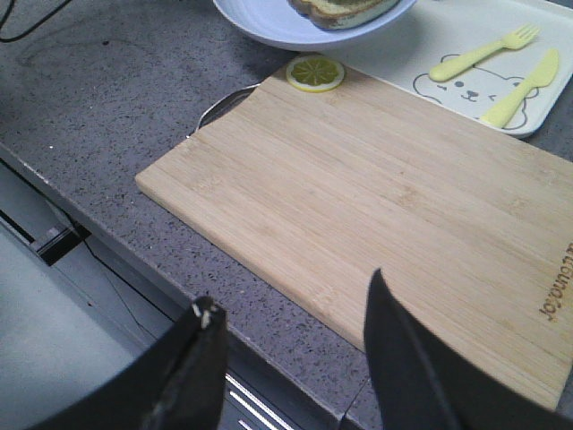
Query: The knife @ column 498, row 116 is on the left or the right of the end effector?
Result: right
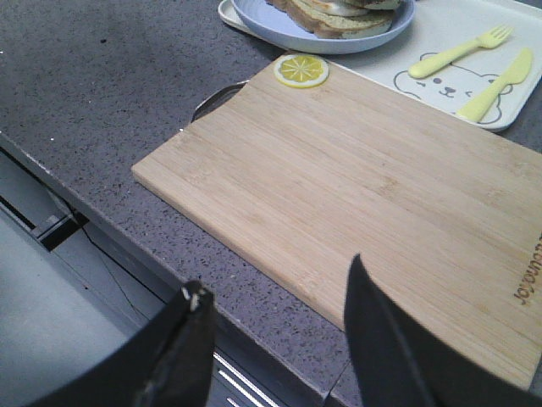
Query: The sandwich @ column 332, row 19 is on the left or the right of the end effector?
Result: right
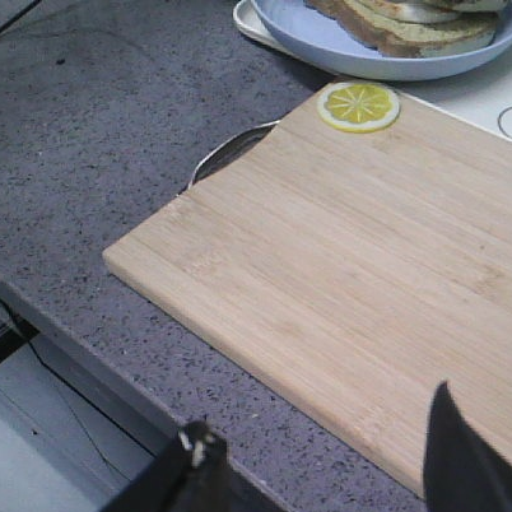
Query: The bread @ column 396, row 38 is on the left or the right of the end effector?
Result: right
